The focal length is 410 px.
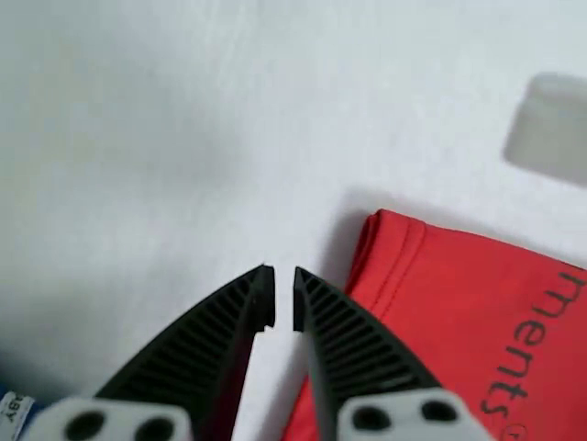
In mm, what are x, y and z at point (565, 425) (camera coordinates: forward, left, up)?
(193, -127, -96)

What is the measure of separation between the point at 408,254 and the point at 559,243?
0.072m

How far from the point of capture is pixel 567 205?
18.5 centimetres

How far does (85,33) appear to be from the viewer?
0.540 ft

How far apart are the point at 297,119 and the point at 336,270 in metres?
0.067

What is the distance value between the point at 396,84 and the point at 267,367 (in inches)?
5.29

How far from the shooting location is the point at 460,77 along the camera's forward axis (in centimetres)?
17.6

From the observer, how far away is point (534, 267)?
18.5 centimetres

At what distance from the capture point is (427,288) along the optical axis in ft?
0.596

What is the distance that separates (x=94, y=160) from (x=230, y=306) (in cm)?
10.0

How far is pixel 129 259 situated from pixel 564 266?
19.0 centimetres

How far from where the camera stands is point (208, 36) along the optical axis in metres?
0.168

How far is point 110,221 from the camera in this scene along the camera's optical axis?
0.173 meters

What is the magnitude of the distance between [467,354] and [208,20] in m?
0.181

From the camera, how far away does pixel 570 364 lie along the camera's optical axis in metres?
0.190

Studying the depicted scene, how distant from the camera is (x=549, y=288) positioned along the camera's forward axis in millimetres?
187

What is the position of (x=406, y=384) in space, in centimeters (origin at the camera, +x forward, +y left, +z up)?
(8.3, -2.3, -3.3)

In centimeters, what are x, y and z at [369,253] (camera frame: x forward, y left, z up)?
(17.4, -3.2, -1.3)
